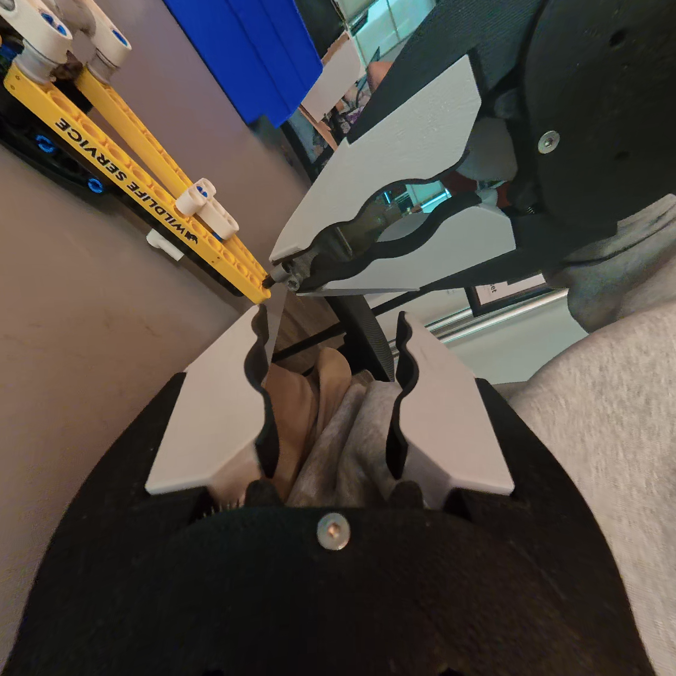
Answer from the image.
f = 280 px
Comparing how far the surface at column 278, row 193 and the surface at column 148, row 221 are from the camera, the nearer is the surface at column 148, row 221.
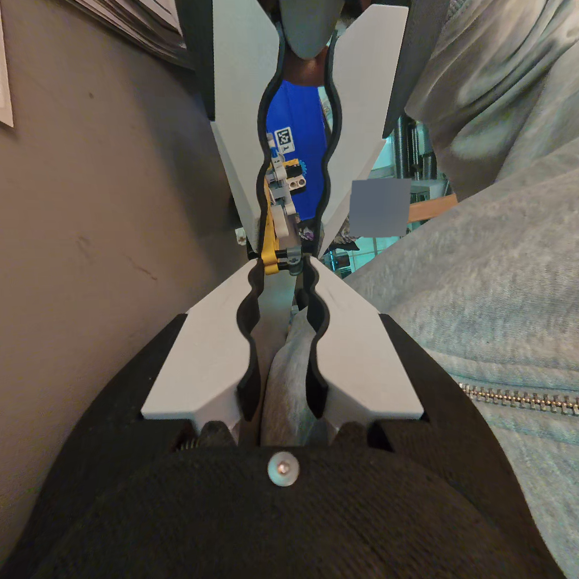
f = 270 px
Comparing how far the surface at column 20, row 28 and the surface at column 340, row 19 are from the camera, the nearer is the surface at column 20, row 28.
